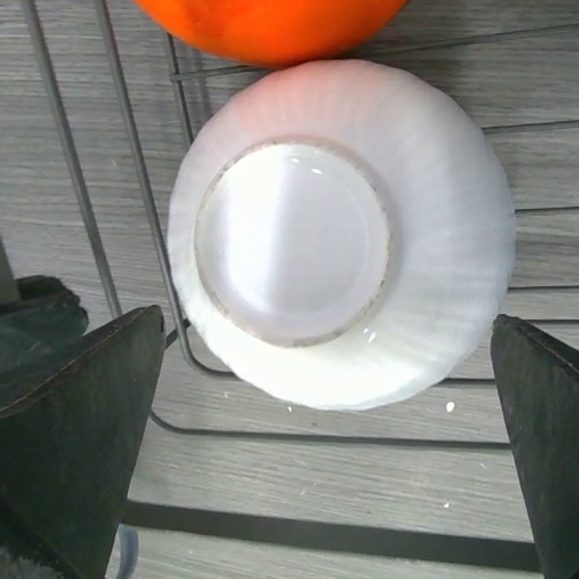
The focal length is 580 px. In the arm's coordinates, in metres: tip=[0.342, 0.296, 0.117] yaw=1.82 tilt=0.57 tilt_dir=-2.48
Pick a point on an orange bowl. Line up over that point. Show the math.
Orange bowl: pixel (274, 3)
Where the gripper would land: (322, 326)
Error right in the image ≈ -0.021 m
Error up in the image ≈ 0.079 m
Image right, in the arm's axes = (cos(yaw), sin(yaw)) = (cos(1.82), sin(1.82)) = (-0.247, 0.969)
Image up, in the arm's axes = (-sin(yaw), cos(yaw)) = (-0.969, -0.247)
Move = error right × image right + error up × image up = -0.021 × (-0.247, 0.969) + 0.079 × (-0.969, -0.247) = (-0.071, -0.040) m
Target = tip + move = (0.342, 0.296) + (-0.071, -0.040) = (0.271, 0.256) m
Length of the move = √((-0.071)² + (-0.040)²) = 0.081 m
Lined up before the move (within 0.02 m)? 0.081 ≥ 0.02, so no
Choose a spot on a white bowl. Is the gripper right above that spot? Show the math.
White bowl: pixel (341, 226)
Where the gripper would land: (322, 326)
Error right in the image ≈ 0.004 m
Error up in the image ≈ 0.026 m
Image right, in the arm's axes = (cos(yaw), sin(yaw)) = (cos(1.82), sin(1.82)) = (-0.247, 0.969)
Image up, in the arm's axes = (-sin(yaw), cos(yaw)) = (-0.969, -0.247)
Move = error right × image right + error up × image up = 0.004 × (-0.247, 0.969) + 0.026 × (-0.969, -0.247) = (-0.026, -0.003) m
Target = tip + move = (0.342, 0.296) + (-0.026, -0.003) = (0.316, 0.293) m
Length of the move = √((-0.026)² + (-0.003)²) = 0.026 m
Lined up (within 0.02 m)? 0.026 ≥ 0.02, so no
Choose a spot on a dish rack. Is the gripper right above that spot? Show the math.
Dish rack: pixel (313, 535)
Where the gripper would land: (322, 326)
Error right in the image ≈ -0.035 m
Error up in the image ≈ -0.191 m
Image right, in the arm's axes = (cos(yaw), sin(yaw)) = (cos(1.82), sin(1.82)) = (-0.247, 0.969)
Image up, in the arm's axes = (-sin(yaw), cos(yaw)) = (-0.969, -0.247)
Move = error right × image right + error up × image up = -0.035 × (-0.247, 0.969) + (-0.191) × (-0.969, -0.247) = (0.194, 0.013) m
Target = tip + move = (0.342, 0.296) + (0.194, 0.013) = (0.536, 0.309) m
Length of the move = √(0.194² + 0.013²) = 0.194 m
Lined up (within 0.02 m)? 0.194 ≥ 0.02, so no
